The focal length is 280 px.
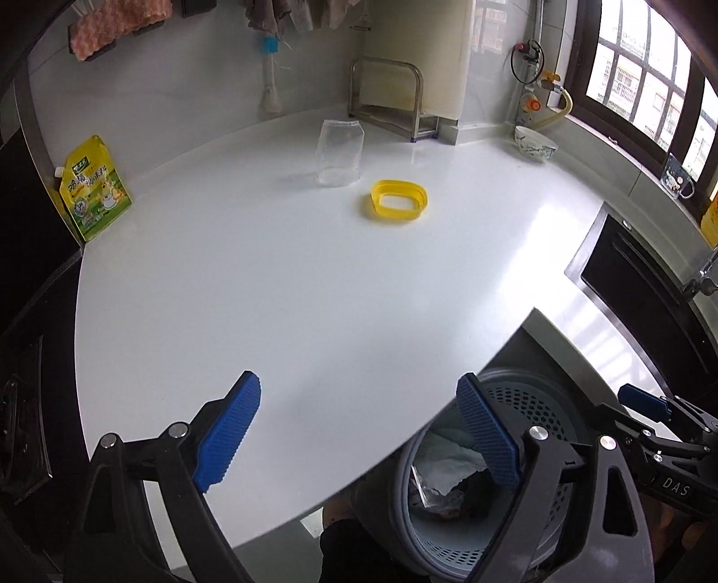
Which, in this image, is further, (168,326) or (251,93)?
(251,93)

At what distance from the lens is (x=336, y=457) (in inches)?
6.92

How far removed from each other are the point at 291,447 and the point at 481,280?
24.4cm

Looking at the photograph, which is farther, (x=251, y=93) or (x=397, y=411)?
(x=251, y=93)

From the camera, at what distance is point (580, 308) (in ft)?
0.847

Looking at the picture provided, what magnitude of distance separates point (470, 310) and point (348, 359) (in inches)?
5.06

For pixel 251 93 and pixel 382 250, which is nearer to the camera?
pixel 382 250

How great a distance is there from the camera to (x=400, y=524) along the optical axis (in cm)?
19.6

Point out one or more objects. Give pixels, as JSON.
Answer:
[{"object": "yellow ring lid", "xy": [399, 199]}, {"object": "clear plastic jar", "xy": [339, 152]}, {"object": "yellow-green seasoning pouch", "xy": [95, 189]}, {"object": "bin", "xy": [448, 538]}]

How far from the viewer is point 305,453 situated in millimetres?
176

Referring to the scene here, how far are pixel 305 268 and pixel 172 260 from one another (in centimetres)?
17.9

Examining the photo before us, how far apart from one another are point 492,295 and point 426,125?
43.3 centimetres

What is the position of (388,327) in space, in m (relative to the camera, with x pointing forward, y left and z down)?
(0.241, -0.026, 0.024)

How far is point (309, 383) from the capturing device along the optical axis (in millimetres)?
209

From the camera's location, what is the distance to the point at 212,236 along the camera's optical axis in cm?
30.8

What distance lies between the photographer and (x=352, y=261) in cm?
28.5

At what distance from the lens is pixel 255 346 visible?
225 millimetres

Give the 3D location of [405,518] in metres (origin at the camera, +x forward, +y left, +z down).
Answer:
(0.198, -0.044, 0.207)
